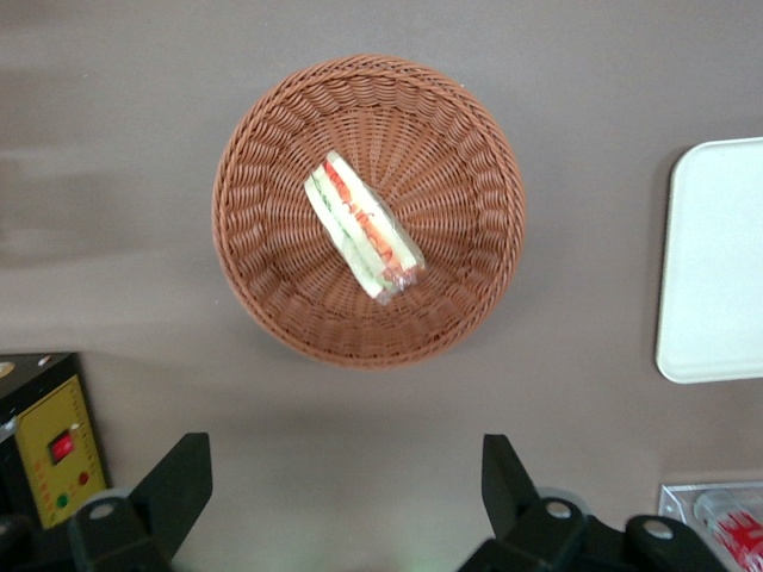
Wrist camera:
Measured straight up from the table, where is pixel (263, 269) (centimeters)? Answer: 2.5
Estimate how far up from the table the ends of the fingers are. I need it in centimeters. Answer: 34.6
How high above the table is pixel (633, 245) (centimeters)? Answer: 0.0
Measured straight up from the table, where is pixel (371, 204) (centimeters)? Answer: 8.7
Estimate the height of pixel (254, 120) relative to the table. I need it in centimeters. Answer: 5.9
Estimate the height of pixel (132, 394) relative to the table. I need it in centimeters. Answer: 0.0
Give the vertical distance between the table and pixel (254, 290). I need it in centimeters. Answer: 4.6
